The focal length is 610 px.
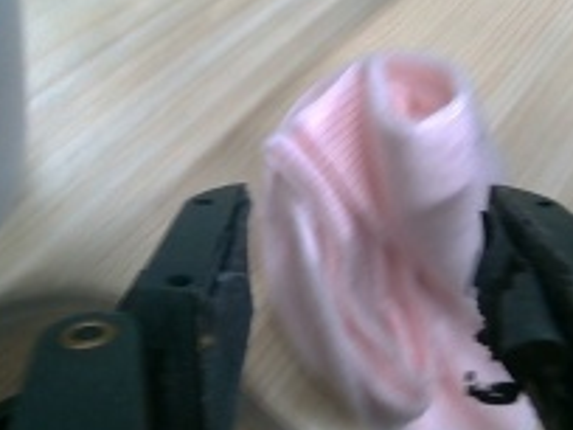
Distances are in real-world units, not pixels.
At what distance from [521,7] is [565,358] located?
0.558 feet

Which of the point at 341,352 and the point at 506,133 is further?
the point at 506,133

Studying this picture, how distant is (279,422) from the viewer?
0.134 metres

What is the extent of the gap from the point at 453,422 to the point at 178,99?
0.101 meters

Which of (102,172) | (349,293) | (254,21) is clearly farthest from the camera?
(254,21)

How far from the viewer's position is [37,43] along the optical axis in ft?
0.481

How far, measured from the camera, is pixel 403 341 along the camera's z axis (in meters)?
0.126

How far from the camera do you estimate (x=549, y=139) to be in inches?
7.42

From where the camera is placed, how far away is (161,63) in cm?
15.4

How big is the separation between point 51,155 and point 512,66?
0.461 ft

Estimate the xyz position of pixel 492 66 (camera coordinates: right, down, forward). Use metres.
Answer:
(0.066, -0.047, 0.191)

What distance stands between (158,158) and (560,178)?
121 millimetres

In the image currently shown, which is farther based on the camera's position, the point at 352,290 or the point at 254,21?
the point at 254,21

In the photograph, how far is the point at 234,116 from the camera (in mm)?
156

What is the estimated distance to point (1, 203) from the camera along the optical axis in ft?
0.392

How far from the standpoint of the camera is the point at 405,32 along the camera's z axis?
0.603 ft

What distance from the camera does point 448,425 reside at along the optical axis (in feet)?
0.454

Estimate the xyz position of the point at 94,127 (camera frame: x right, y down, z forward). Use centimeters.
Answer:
(-4.4, -2.0, 14.4)

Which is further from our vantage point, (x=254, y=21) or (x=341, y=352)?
(x=254, y=21)

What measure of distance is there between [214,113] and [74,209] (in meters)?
0.041

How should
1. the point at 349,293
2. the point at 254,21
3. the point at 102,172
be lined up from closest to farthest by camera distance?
the point at 349,293 < the point at 102,172 < the point at 254,21

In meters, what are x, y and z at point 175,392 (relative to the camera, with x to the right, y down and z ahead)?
(-0.012, 0.019, 0.067)

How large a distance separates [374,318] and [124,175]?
65mm
